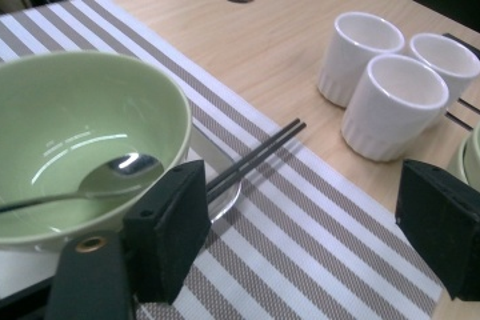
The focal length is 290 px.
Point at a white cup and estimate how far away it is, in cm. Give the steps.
Position in the image: (360, 26)
Edges: (317, 86), (382, 19)
Size in the image = sqrt((382 - 317)^2 + (86 - 19)^2) = 93 px
Physical size: about 8.4 cm
Distance from the camera = focal length * physical size / size in the image = 290 * 8.4 / 93 = 26.2 cm
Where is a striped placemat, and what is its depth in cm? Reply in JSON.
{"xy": [308, 256], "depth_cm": 19.2}
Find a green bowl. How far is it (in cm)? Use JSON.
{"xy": [88, 107], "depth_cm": 19.1}
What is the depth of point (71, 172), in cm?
18.7
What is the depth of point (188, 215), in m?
0.08
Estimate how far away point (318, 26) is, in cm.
37.7
